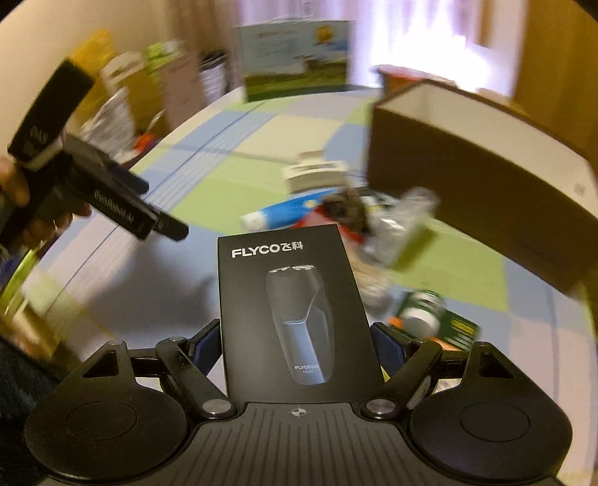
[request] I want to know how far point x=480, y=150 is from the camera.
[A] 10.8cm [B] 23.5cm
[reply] [B]
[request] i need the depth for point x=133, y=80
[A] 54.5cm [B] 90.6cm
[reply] [B]
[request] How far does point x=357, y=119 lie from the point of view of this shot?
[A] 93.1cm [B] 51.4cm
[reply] [B]
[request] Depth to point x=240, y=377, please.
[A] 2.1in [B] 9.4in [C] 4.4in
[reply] [C]
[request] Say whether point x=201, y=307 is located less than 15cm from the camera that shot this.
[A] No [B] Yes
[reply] [A]
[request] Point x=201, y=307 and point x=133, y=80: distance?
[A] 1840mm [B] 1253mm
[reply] [B]
